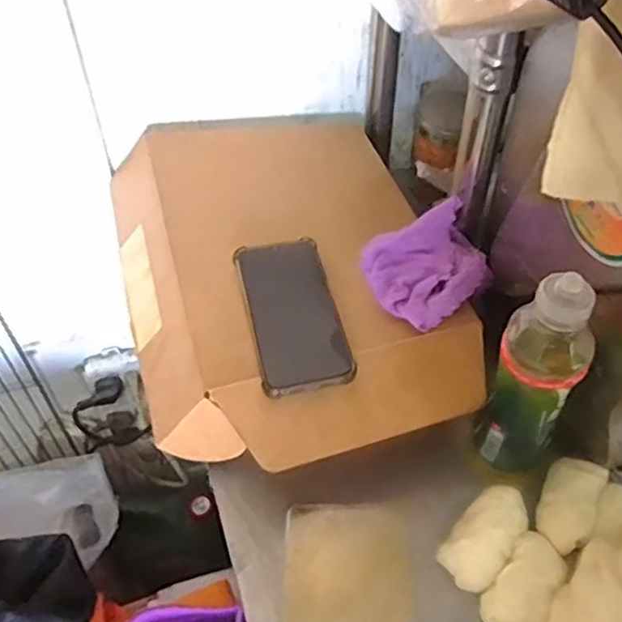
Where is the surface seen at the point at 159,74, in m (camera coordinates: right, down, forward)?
(-0.169, -0.272, 0.778)

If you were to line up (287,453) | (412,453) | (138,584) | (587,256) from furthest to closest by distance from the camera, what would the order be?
(138,584), (412,453), (287,453), (587,256)

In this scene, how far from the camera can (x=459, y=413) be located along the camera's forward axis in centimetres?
55.7

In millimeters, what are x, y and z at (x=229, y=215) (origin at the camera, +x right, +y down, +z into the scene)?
(-80, -98, 686)

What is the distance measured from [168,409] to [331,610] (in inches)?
8.88

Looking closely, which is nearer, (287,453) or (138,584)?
(287,453)

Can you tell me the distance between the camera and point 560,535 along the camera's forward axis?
1.710ft

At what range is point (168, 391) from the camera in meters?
0.614

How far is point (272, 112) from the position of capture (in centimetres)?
83.0

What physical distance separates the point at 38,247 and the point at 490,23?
0.631 meters

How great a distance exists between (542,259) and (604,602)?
27.0 cm

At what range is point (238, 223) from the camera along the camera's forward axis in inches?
26.71

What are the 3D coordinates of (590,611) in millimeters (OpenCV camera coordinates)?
(208, 224, 460)

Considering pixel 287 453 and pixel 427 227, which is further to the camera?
pixel 427 227

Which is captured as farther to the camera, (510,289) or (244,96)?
(244,96)

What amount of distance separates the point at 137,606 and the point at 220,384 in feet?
1.637

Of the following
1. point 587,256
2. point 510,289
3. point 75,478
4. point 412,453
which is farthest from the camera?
point 75,478

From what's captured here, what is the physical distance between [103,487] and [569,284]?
73.7cm

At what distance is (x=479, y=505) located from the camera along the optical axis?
1.800 ft

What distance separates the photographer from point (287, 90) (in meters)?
0.821

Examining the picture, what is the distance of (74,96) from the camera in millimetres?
742

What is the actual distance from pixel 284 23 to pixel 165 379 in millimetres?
443

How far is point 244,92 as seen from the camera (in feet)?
2.657
